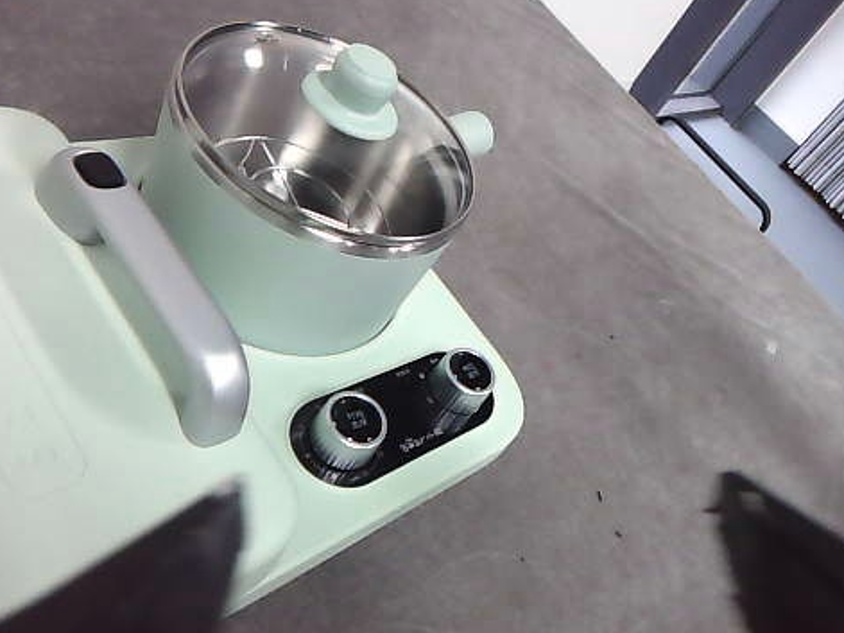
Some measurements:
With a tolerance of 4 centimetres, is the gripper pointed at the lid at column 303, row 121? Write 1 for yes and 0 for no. 0
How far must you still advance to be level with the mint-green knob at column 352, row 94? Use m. 0.285 metres
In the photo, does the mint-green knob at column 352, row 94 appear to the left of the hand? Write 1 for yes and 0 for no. 1
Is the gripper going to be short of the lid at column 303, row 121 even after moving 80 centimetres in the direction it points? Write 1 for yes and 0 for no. 0
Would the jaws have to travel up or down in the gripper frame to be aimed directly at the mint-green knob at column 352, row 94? up
